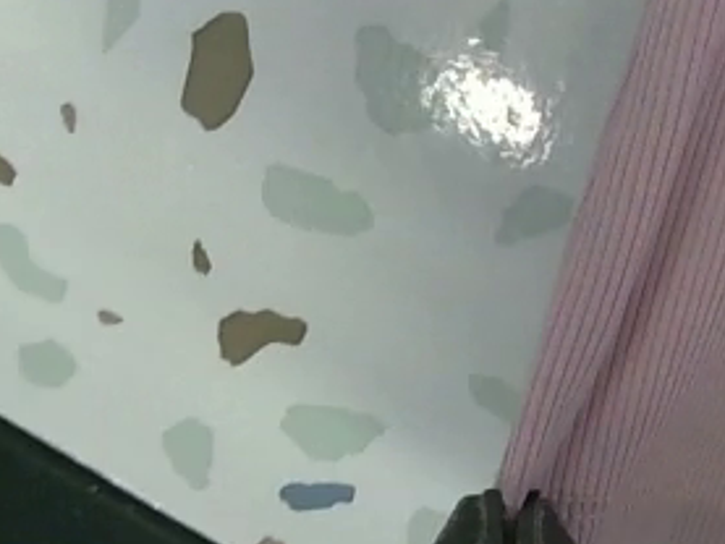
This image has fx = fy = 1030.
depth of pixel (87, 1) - 194 mm
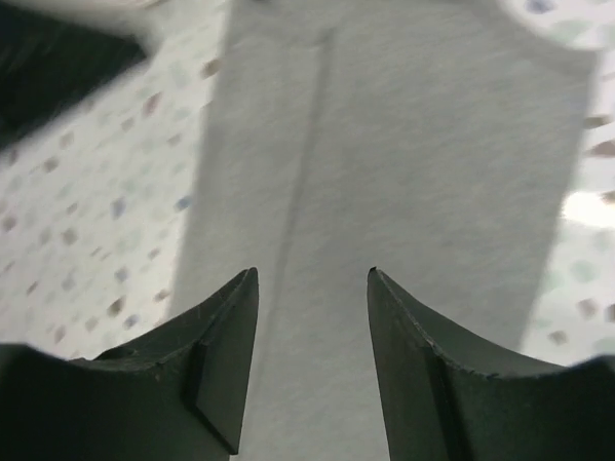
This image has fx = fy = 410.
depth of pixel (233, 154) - 380 mm
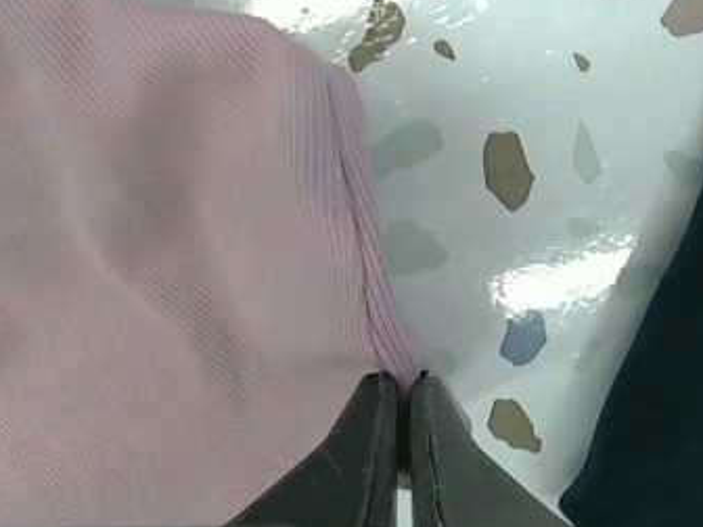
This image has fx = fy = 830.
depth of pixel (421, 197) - 214 mm
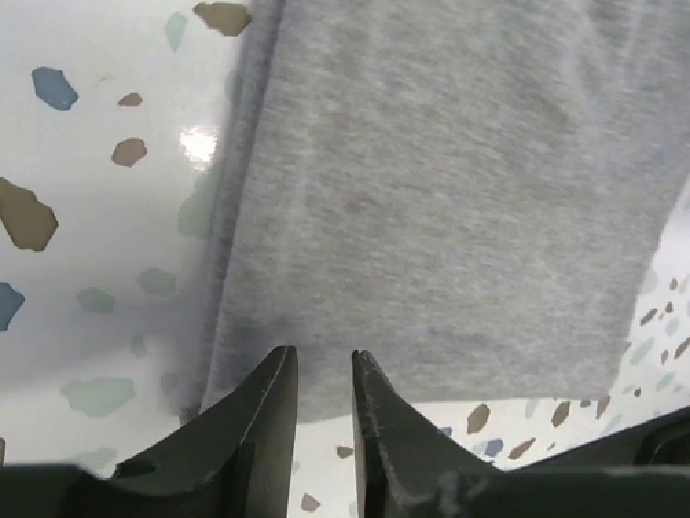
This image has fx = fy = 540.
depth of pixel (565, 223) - 208 mm
